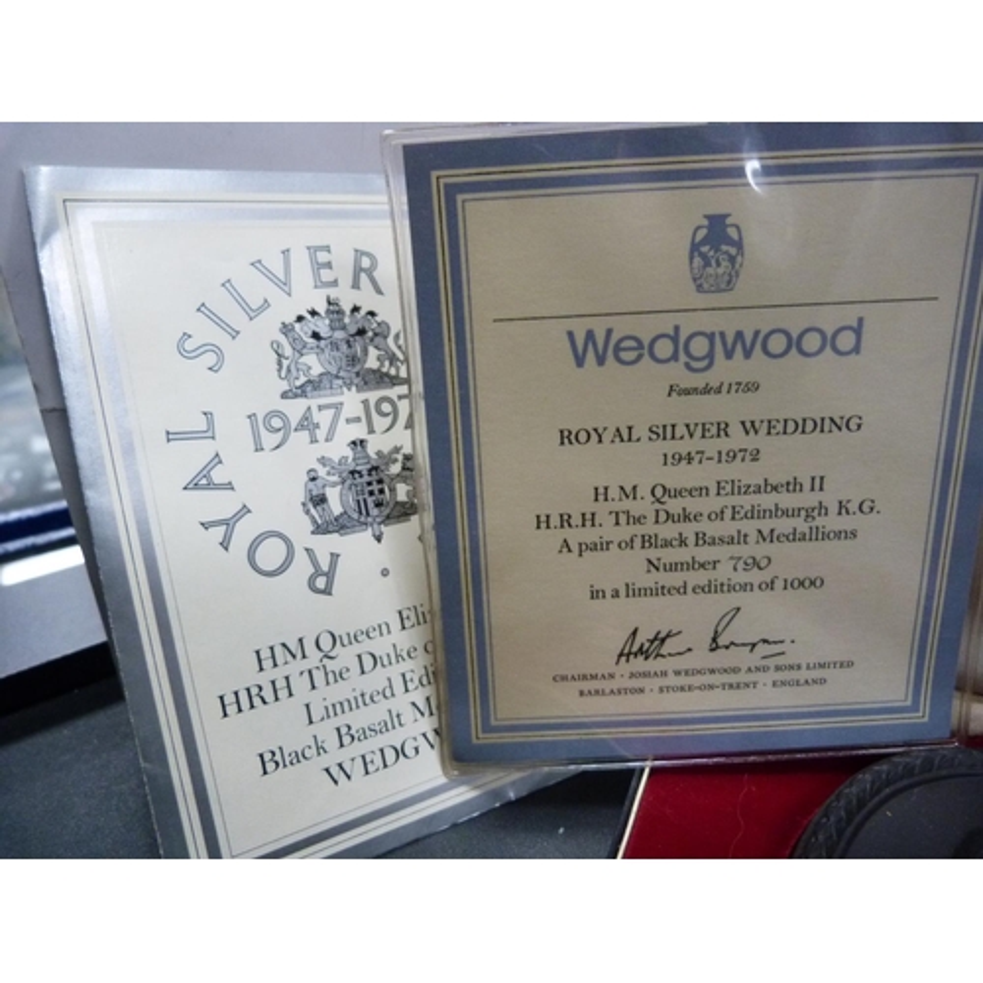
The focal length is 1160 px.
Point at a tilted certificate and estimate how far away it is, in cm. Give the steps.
Location: (254, 506)
Opposite edges: (183, 175), (325, 854)
Apparent span = sqrt((325 - 183)^2 + (854 - 175)^2) = 694 px
True span: about 14.0 cm
Distance from the camera = focal length * true span / apparent span = 1160 * 14.0 / 694 = 23.4 cm
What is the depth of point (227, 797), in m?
0.24
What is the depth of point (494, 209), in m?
0.21
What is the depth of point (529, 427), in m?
0.22
